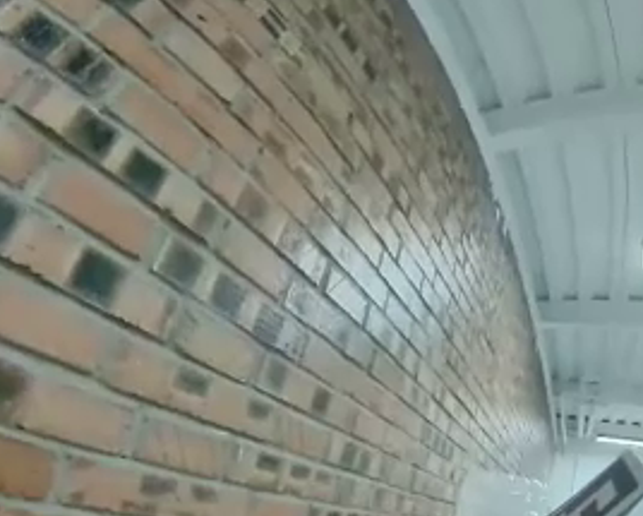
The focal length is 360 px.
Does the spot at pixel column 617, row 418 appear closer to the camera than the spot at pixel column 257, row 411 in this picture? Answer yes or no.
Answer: No
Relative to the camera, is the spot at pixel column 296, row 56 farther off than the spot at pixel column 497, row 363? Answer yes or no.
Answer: No
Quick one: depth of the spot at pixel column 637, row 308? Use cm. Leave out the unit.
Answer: 228
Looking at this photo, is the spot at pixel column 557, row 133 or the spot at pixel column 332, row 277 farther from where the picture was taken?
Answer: spot at pixel column 557, row 133
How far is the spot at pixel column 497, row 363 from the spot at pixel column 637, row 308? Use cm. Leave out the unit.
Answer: 188
